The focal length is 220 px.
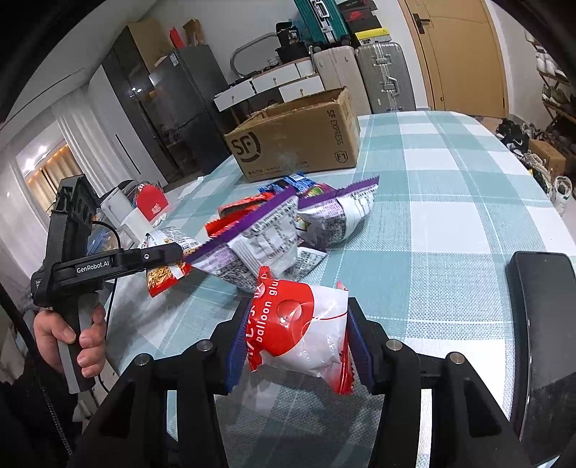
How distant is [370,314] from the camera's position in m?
0.147

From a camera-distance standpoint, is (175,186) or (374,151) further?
(175,186)

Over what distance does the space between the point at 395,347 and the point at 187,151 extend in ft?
9.174

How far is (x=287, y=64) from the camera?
1.287m

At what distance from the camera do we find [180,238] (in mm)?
213

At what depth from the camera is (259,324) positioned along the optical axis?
0.098 metres

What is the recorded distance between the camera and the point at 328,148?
0.290 metres

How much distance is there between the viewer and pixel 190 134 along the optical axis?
196.7 cm

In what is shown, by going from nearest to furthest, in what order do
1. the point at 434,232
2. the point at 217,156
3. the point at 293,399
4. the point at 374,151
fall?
the point at 293,399, the point at 434,232, the point at 374,151, the point at 217,156

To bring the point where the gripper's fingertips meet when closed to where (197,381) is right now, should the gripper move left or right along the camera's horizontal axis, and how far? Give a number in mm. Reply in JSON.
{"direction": "left", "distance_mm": 33}

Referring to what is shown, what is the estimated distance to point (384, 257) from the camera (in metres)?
0.177

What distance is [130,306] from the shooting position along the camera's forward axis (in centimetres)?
26.2

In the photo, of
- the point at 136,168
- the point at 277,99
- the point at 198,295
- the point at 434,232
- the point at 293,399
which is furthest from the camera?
the point at 136,168

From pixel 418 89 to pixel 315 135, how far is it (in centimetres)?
209.0

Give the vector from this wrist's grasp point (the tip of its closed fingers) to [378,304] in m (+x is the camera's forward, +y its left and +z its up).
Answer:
(0.021, -0.057, -0.004)

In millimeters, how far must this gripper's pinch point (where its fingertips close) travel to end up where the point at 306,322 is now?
30

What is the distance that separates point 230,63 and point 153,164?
5.619 feet

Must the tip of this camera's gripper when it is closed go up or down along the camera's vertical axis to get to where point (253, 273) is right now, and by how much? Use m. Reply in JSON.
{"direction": "up", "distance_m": 0.020}

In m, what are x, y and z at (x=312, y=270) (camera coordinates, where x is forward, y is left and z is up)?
(0.194, -0.013, -0.020)

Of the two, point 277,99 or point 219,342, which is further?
point 277,99

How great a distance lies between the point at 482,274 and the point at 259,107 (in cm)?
220.8

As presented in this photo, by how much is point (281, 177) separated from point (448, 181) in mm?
258

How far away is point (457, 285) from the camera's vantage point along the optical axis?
0.133 m

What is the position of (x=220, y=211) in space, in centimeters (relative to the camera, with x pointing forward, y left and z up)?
(22.9, 8.5, 4.0)

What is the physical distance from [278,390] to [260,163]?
33.0cm

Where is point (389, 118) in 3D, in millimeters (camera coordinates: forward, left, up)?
(424, -215, 304)

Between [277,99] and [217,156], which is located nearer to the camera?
[277,99]
